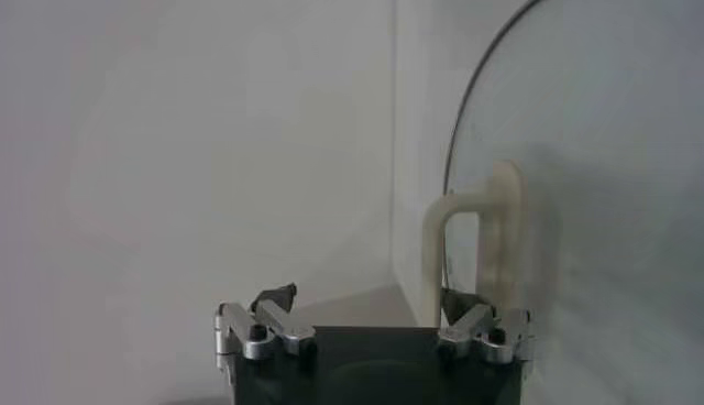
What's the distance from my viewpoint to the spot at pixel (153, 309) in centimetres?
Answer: About 57.7 centimetres
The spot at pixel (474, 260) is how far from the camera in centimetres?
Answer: About 30.8 centimetres
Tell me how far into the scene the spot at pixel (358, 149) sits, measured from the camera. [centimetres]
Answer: About 51.8 centimetres
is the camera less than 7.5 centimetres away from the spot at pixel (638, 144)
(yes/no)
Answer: No
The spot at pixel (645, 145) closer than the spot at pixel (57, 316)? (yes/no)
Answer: Yes
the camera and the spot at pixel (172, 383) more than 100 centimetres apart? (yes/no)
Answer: No
